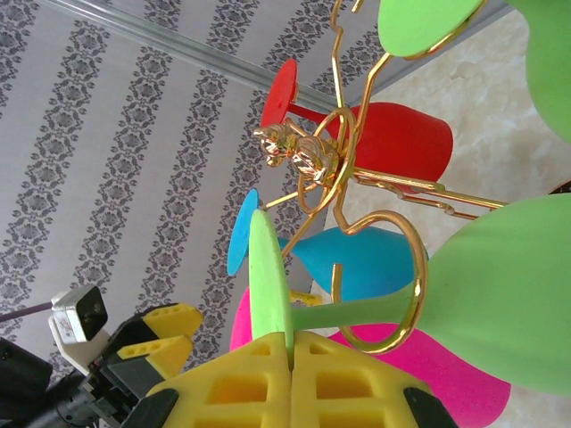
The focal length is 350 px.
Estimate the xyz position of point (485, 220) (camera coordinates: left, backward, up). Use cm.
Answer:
(-7.9, -13.7, -0.1)

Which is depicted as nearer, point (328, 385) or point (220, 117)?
point (328, 385)

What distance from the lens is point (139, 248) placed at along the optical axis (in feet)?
2.54

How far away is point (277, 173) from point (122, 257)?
1.354 feet

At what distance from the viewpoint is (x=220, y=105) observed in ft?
2.78

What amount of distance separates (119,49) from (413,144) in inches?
28.57

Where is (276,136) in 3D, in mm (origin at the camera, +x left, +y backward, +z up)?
(5, -199, 46)

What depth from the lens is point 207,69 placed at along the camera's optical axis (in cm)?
83.7

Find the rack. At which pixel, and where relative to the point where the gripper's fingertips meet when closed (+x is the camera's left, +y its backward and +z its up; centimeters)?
[294,152], offset (-0.5, -11.3, 7.4)

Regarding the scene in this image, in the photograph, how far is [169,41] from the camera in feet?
2.59

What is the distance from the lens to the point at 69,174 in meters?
0.73

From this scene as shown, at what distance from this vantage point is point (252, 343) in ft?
0.27

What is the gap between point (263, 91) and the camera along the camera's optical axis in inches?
35.01

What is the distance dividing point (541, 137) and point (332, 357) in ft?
1.46

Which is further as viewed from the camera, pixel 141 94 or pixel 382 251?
pixel 141 94

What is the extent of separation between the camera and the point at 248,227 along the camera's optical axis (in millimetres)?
288

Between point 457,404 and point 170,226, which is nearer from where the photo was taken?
point 457,404

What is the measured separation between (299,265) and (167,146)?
43.3cm
